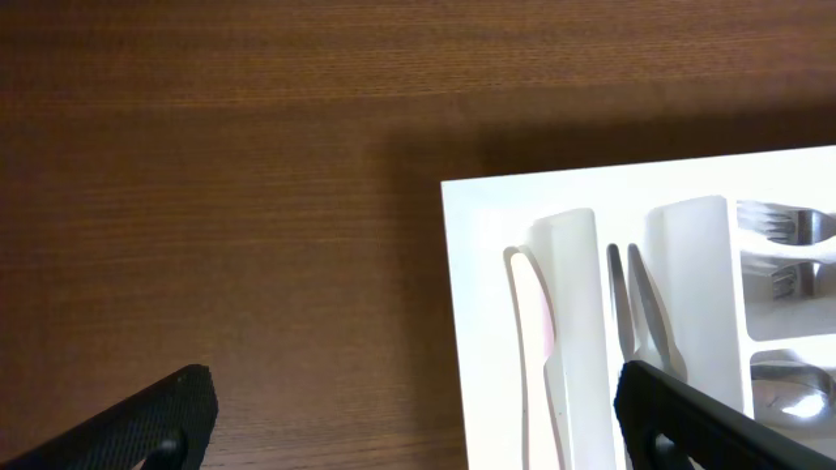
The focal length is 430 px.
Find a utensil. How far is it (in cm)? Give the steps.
Position in the image: (793, 387)
Edge pixels: (793, 362), (793, 427)
Apparent size = 427 - 362 = 65 px
Physical size ≈ 4.8 cm
Distance = focal length × physical size / apparent size = 430 × 4.8 / 65 = 31.8 cm
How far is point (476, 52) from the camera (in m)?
0.301
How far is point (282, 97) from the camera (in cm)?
29.9
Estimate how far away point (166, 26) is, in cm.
29.6
